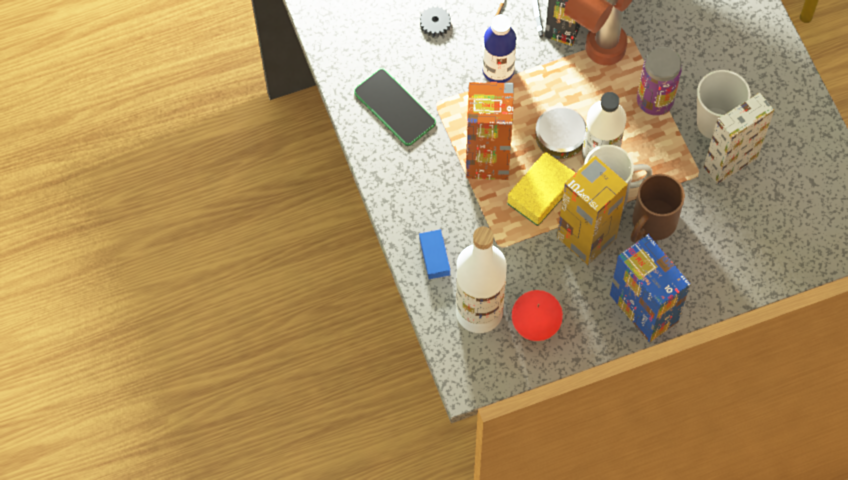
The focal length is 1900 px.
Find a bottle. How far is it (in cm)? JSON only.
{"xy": [499, 51], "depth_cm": 313.4}
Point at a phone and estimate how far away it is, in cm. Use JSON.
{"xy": [395, 107], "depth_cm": 321.2}
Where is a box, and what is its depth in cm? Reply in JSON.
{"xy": [489, 130], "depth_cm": 299.9}
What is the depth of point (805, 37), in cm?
421.3
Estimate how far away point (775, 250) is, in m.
3.110
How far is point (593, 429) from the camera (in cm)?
281.1
